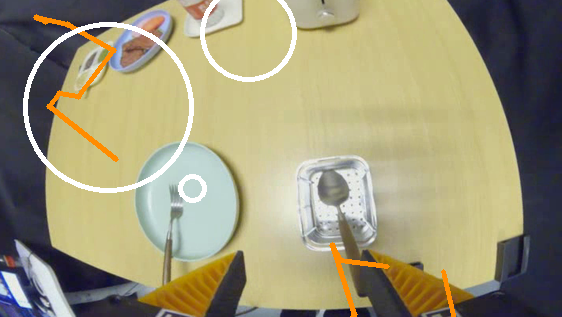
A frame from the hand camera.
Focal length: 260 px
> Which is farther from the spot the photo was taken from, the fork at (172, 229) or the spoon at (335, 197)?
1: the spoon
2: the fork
2: the fork
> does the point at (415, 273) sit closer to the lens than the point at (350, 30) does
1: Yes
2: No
1: Yes
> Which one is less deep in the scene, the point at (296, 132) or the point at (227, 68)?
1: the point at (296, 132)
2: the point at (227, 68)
1: the point at (296, 132)
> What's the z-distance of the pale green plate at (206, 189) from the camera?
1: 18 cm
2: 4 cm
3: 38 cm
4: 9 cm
3: 38 cm
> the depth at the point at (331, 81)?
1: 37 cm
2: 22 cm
1: 37 cm
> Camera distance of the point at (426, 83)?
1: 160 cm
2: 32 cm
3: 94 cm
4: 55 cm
2: 32 cm
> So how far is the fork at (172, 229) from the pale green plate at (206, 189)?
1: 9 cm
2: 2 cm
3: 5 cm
1: 9 cm
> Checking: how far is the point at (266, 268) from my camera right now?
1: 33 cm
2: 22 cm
1: 33 cm
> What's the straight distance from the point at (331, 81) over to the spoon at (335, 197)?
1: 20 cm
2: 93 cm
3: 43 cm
1: 20 cm
